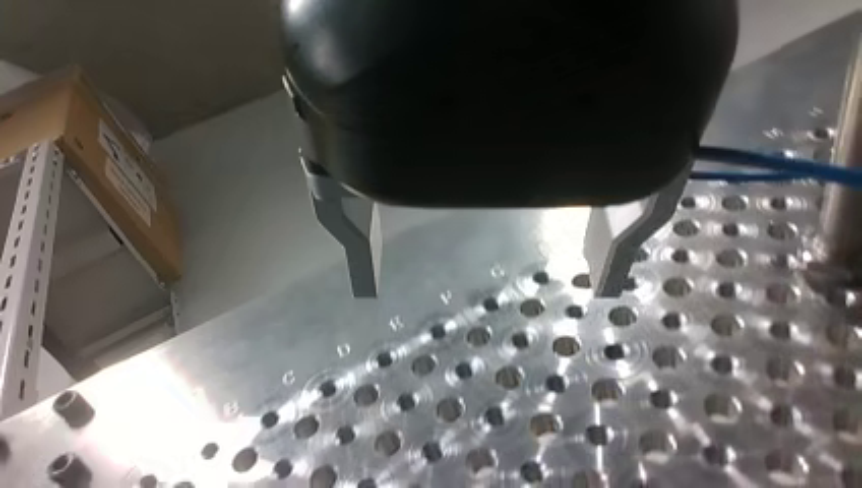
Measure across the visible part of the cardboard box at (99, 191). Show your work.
True size ≈ 57.8 cm
Opposite edges: (20, 88), (170, 282)
Size in pixels = √((170 − 20)² + (282 − 88)²) = 245 px
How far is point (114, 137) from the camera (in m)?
1.489
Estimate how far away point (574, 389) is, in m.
0.175
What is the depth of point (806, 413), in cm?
15.3
